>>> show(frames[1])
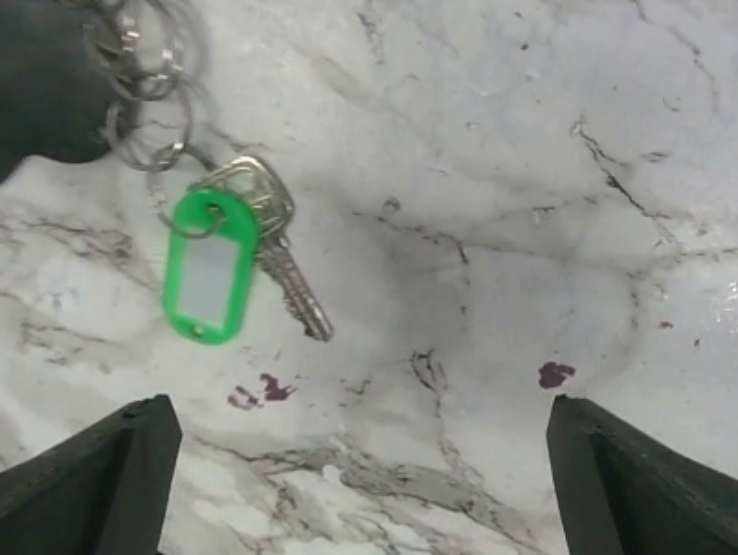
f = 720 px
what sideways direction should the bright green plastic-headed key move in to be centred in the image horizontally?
right
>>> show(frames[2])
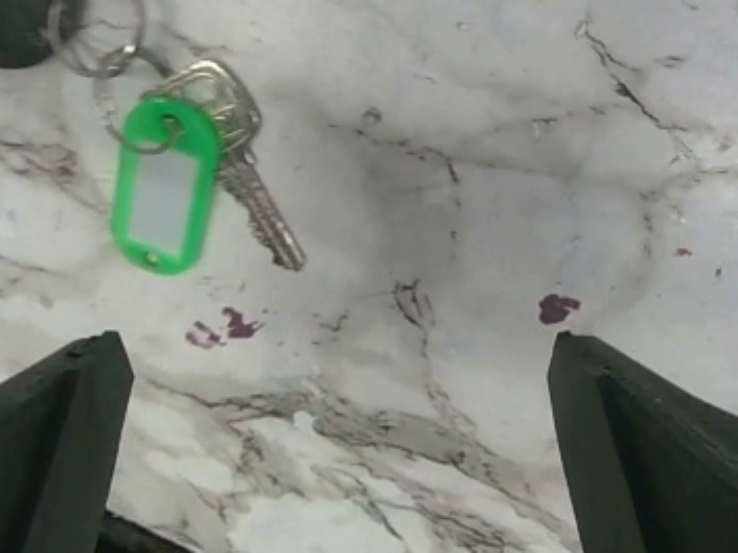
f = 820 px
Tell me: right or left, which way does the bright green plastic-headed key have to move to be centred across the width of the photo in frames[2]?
right
